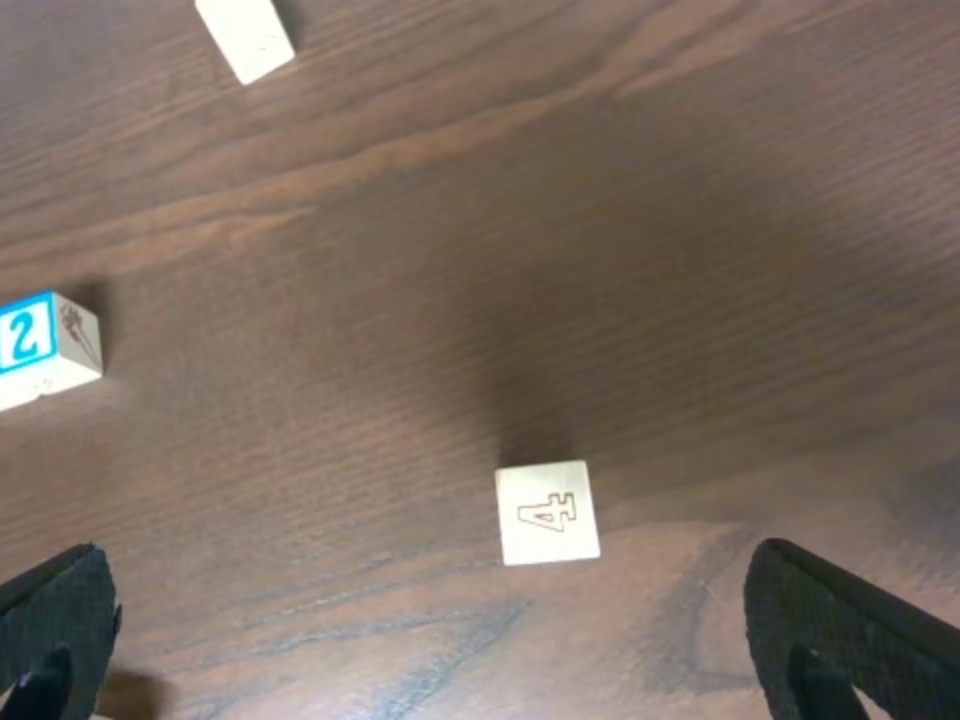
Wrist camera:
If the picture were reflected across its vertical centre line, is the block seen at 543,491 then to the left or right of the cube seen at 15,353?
Left.

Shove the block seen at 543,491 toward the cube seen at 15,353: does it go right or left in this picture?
Left.

